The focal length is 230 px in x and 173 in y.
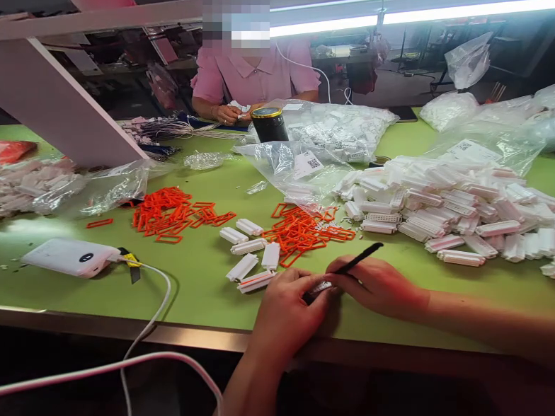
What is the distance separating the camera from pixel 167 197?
55.5cm

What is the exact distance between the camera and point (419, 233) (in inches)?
12.93

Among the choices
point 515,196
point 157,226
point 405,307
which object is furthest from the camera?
point 157,226

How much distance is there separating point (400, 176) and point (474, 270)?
220 mm

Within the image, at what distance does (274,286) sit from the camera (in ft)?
0.926

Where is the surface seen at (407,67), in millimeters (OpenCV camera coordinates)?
(2256, -3219, 3804)

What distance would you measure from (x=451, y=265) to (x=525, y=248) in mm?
106

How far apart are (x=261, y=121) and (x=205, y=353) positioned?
20.29 inches

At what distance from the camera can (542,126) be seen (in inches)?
16.67

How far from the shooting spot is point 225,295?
34.1 centimetres

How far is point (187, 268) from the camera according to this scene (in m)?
0.396

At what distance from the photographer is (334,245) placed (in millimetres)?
365

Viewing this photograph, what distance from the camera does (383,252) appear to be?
0.336 metres

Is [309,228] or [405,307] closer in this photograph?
[405,307]

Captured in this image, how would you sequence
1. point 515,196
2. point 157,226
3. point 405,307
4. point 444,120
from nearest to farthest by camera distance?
1. point 405,307
2. point 515,196
3. point 157,226
4. point 444,120

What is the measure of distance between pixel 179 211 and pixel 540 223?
64.4cm

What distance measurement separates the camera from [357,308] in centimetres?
27.3

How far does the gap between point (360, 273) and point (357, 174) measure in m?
0.294

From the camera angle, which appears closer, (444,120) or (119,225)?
(119,225)

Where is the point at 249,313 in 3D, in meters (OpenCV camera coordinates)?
(-0.036, 0.187, 0.312)

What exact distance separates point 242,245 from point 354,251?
0.596ft

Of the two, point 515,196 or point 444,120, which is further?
point 444,120

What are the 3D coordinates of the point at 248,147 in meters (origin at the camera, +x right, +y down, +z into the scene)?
(-0.048, -0.143, 0.436)
